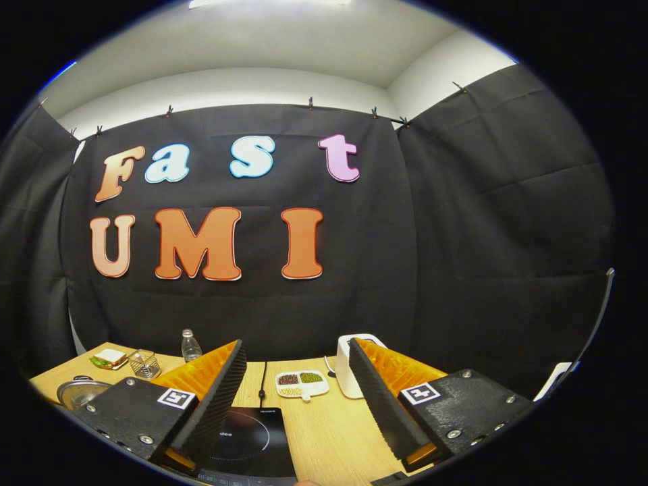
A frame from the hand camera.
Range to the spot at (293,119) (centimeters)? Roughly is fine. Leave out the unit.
92

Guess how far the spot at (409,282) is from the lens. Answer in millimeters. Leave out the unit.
981

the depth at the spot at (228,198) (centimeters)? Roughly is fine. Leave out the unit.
79

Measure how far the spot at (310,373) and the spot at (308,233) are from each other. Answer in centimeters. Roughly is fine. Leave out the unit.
60

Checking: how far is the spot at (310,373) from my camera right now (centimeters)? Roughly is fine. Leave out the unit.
61

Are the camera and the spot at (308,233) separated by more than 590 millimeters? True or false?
True

